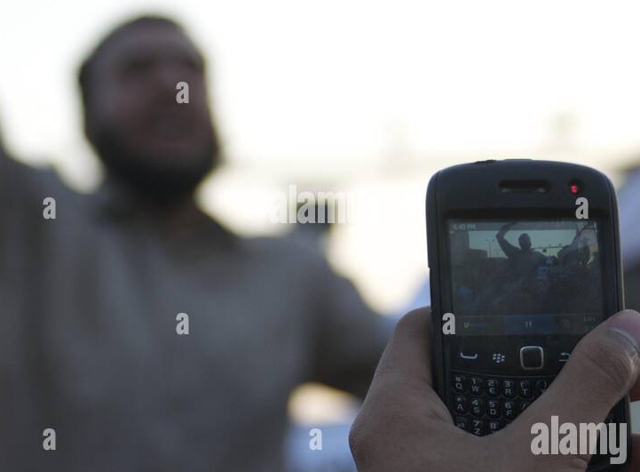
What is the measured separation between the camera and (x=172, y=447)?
8.63 feet

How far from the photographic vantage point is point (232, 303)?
9.26ft

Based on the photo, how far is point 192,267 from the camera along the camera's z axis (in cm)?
288

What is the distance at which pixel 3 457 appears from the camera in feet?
8.36

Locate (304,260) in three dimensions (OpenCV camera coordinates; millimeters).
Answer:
(-44, 66, 2991)

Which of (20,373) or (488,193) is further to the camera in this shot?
(20,373)

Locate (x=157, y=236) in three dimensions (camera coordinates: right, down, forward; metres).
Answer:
(-0.44, 0.00, 2.92)

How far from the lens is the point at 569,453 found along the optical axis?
1.08 meters

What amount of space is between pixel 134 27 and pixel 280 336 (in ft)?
3.56

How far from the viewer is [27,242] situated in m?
2.78

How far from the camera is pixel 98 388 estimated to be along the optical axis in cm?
263

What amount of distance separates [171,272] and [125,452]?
0.50m

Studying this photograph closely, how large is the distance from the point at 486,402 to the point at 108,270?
170 cm

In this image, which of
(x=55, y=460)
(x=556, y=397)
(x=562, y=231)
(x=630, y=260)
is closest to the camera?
(x=556, y=397)

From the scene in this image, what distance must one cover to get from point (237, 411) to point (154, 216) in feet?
1.95

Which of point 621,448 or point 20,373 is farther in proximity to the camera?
point 20,373

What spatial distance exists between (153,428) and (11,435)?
13.1 inches

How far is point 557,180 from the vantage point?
4.74 feet

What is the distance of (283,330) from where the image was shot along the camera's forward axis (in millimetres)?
2838

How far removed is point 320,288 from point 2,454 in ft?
3.06

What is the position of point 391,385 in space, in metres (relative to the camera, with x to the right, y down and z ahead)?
(0.08, 0.16, 1.19)

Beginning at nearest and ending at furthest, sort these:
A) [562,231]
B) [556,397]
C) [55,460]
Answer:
[556,397], [562,231], [55,460]

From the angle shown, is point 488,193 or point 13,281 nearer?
point 488,193
